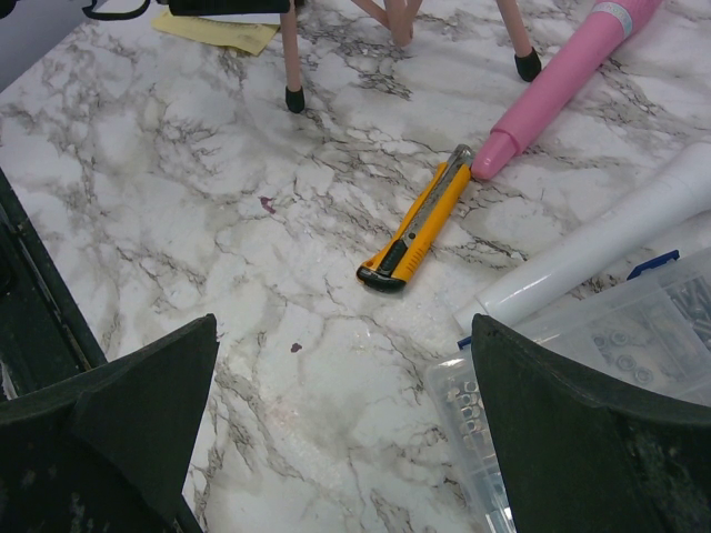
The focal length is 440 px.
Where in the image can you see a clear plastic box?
(600,366)

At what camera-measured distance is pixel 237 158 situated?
1.491ft

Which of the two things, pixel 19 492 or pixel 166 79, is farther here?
pixel 166 79

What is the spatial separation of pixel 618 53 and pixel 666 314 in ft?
0.832

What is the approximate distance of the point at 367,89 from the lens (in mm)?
440

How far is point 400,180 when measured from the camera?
0.387 m

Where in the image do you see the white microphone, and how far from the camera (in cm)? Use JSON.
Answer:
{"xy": [600, 250], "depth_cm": 28.5}

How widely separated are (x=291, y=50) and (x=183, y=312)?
0.258 metres

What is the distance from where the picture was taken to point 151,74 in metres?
0.554

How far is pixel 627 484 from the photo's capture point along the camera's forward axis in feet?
0.203

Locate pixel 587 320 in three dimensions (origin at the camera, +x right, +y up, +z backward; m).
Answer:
(0.138, -0.031, -0.261)

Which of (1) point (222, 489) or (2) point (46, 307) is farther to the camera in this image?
(2) point (46, 307)

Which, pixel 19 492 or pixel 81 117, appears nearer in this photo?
pixel 19 492

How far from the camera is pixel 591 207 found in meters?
0.330

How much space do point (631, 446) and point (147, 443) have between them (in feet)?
0.319

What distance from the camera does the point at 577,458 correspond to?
3.01 inches

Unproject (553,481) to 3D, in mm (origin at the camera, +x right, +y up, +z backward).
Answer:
(39, -42, -86)

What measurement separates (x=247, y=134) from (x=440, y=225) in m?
0.244

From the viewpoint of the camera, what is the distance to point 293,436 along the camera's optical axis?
32.6 cm

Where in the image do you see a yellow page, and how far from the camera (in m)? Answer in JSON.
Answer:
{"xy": [217, 31], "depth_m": 0.549}
